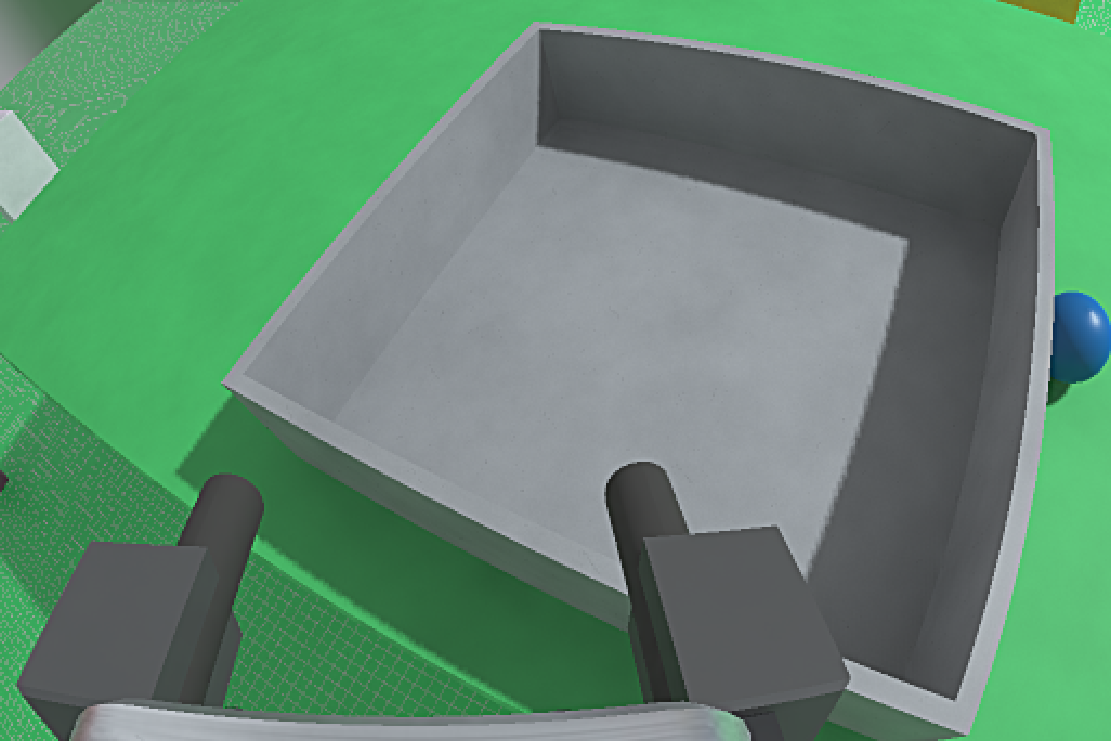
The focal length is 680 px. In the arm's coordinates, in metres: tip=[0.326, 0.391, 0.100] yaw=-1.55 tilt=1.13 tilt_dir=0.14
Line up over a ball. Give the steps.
Ball: pixel (1079, 339)
Going straight down, the gripper lands at: (559, 642)
Error right in the image ~ 0.251 m
Error up in the image ~ 0.071 m
Image right, in the arm's axes = (cos(yaw), sin(yaw)) = (cos(-1.55), sin(-1.55)) = (0.021, -1.000)
Image up, in the arm's axes = (-sin(yaw), cos(yaw)) = (1.000, 0.021)
Move = error right * image right + error up * image up = 0.251 * (0.021, -1.000) + 0.071 * (1.000, 0.021) = (0.076, -0.250) m
New position = tip + move = (0.326, 0.391) + (0.076, -0.250) = (0.402, 0.141) m
Distance to move = sqrt(0.076**2 + (-0.250)**2) = 0.261 m
Lined up before moving (within 0.02 m)? 0.261 >= 0.02, so no
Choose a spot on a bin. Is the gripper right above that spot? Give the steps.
Bin: pixel (700, 339)
Going straight down, the gripper lands at: (559, 642)
Error right in the image ~ 0.081 m
Error up in the image ~ 0.129 m
Image right, in the arm's axes = (cos(yaw), sin(yaw)) = (cos(-1.55), sin(-1.55)) = (0.021, -1.000)
Image up, in the arm's axes = (-sin(yaw), cos(yaw)) = (1.000, 0.021)
Move = error right * image right + error up * image up = 0.081 * (0.021, -1.000) + 0.129 * (1.000, 0.021) = (0.131, -0.078) m
New position = tip + move = (0.326, 0.391) + (0.131, -0.078) = (0.457, 0.313) m
Distance to move = sqrt(0.131**2 + (-0.078)**2) = 0.152 m
Lined up (within 0.02 m)? 0.152 >= 0.02, so no
